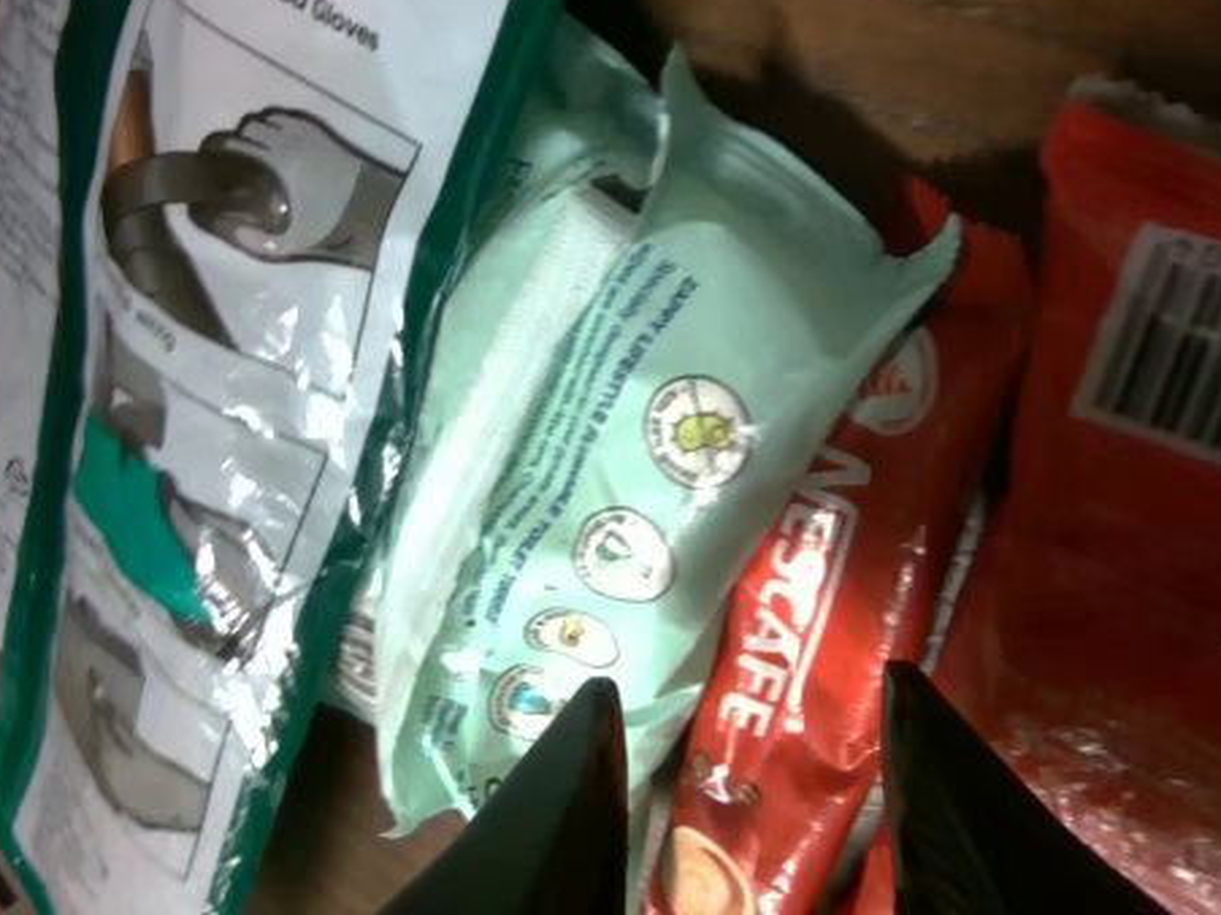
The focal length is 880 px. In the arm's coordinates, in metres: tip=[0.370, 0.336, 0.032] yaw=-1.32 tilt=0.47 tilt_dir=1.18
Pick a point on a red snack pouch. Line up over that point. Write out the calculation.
Red snack pouch: pixel (837, 586)
Where the gripper would land: (795, 666)
Gap right in the picture ≈ 0.005 m
Gap up in the picture ≈ 0.012 m
Picture right, in the arm's axes = (cos(yaw), sin(yaw)) = (cos(-1.32), sin(-1.32)) = (0.248, -0.969)
Picture up, in the arm's axes = (-sin(yaw), cos(yaw)) = (0.969, 0.248)
Move = gap right * picture right + gap up * picture up = 0.005 * (0.248, -0.969) + 0.012 * (0.969, 0.248) = (0.013, -0.002) m
Target = tip + move = (0.370, 0.336) + (0.013, -0.002) = (0.383, 0.334) m
Distance to move = sqrt(0.013^2 + (-0.002)^2) = 0.013 m
Lined up before the move (within 0.02 m)? 0.013 < 0.02, so yes
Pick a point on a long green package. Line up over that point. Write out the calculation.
Long green package: pixel (261, 90)
Where the gripper would land: (795, 666)
Gap right in the picture ≈ -0.069 m
Gap up in the picture ≈ 0.074 m
Picture right, in the arm's axes = (cos(yaw), sin(yaw)) = (cos(-1.32), sin(-1.32)) = (0.248, -0.969)
Picture up, in the arm's axes = (-sin(yaw), cos(yaw)) = (0.969, 0.248)
Move = gap right * picture right + gap up * picture up = -0.069 * (0.248, -0.969) + 0.074 * (0.969, 0.248) = (0.055, 0.085) m
Target = tip + move = (0.370, 0.336) + (0.055, 0.085) = (0.425, 0.421) m
Distance to move = sqrt(0.055^2 + 0.085^2) = 0.101 m
Lined up before the move (within 0.02 m)? 0.101 >= 0.02, so no
